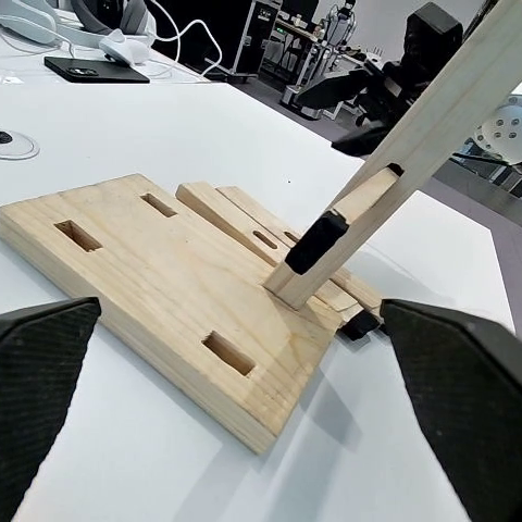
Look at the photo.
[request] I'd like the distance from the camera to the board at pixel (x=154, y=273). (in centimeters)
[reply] Approximately 23.3 centimeters.
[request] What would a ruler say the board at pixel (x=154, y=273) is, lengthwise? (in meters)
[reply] 0.232 meters.
